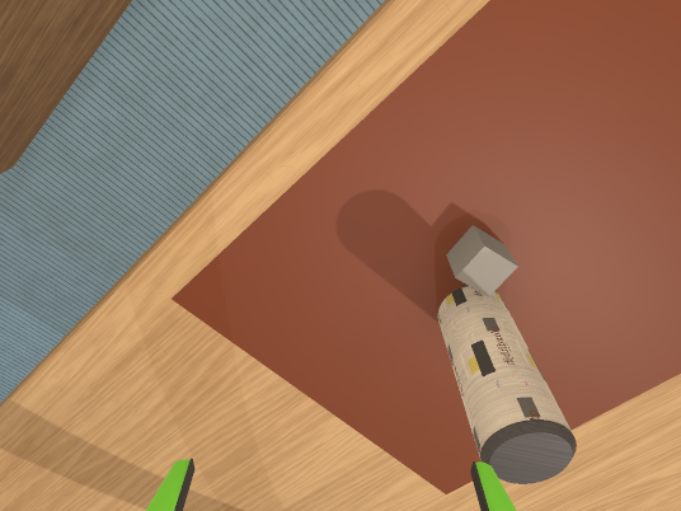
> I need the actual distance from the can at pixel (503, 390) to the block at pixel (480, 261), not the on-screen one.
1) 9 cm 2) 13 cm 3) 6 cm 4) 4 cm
1) 9 cm
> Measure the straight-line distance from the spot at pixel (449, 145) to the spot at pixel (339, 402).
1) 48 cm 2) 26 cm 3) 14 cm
2) 26 cm
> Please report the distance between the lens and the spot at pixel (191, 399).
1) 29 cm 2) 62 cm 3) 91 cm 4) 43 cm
4) 43 cm
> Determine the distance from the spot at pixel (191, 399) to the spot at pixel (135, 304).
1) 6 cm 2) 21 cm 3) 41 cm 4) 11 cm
4) 11 cm
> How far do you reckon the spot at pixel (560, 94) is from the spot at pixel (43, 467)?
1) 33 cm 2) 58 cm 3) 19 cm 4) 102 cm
2) 58 cm
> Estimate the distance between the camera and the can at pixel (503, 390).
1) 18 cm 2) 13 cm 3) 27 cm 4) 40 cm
3) 27 cm
